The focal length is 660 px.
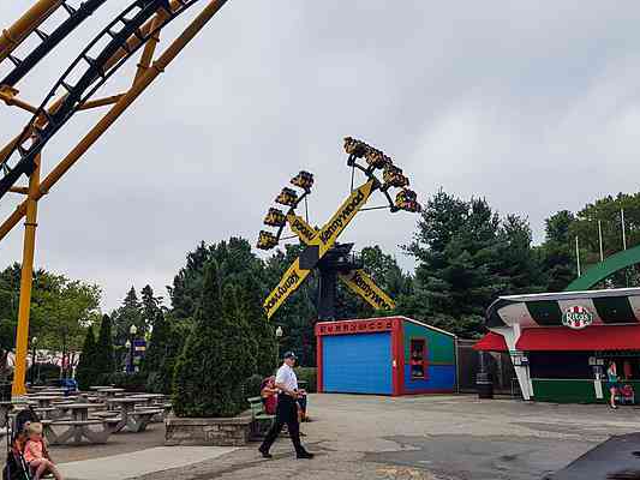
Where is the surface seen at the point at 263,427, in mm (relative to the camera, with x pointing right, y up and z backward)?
(-1129, -3767, -13191)

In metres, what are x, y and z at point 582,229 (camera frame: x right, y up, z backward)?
(24.66, 0.95, -61.60)

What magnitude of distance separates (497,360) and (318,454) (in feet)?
65.0

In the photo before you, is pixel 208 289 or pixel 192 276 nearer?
pixel 208 289

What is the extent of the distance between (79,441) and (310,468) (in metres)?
5.93

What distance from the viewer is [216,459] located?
1057cm

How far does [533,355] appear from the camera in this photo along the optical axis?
2394cm

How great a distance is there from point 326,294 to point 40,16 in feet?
83.6

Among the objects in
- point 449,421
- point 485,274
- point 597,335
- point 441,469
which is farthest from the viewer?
point 485,274

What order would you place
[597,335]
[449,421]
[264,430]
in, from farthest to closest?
[597,335], [449,421], [264,430]

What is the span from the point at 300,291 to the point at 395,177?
1470 cm

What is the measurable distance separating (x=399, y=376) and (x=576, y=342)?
26.6 ft

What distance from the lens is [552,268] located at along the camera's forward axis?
44.8 metres

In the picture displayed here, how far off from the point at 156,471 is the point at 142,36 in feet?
35.6

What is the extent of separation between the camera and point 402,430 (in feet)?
49.0

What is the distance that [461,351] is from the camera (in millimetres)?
31849

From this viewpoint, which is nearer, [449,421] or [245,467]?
[245,467]

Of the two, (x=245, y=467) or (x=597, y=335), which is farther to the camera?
(x=597, y=335)

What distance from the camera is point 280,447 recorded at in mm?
11932

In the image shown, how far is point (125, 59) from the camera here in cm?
1624

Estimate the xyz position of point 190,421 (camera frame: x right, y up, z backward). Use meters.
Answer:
(-2.44, -3.42, -12.38)

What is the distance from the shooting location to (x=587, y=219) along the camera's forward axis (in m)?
64.2

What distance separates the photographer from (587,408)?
68.6 feet
